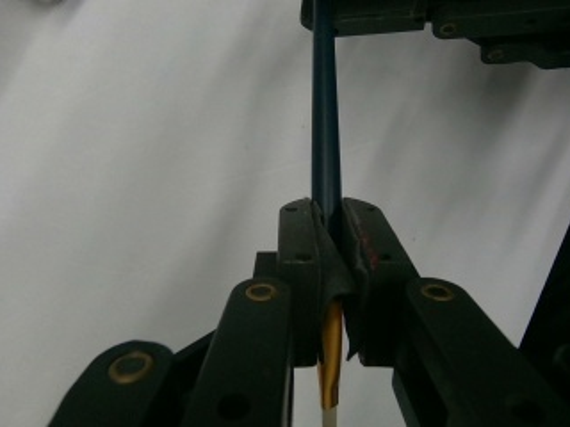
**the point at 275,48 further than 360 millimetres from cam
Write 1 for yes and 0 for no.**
0

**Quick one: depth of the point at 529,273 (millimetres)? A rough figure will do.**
about 171 millimetres

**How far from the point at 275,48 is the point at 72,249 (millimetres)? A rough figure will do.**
about 122 millimetres

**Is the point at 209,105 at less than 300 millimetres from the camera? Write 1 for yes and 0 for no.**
1

